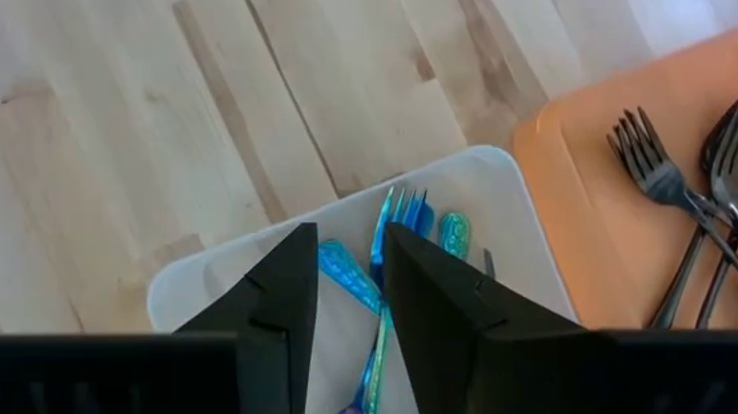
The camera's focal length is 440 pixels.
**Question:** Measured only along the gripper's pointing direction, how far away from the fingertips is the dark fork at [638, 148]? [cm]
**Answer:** 15.1 cm in the pointing direction.

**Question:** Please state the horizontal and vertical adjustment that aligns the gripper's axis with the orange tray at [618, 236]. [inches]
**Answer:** Shift 6.9 in to the right and 3.0 in down.

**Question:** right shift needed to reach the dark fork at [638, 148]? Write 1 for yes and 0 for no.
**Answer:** 1

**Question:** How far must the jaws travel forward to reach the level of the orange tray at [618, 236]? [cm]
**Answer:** The orange tray at [618, 236] is 14.1 cm ahead.

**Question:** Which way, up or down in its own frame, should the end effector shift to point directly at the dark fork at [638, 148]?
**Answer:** In the gripper frame, pointing straight at the dark fork at [638, 148] requires the gripper to move down.

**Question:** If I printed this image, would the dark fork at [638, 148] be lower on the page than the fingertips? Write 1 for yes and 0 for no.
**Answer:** 0.

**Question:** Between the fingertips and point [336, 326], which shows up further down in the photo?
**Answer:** In the photo, point [336, 326] appears further down.

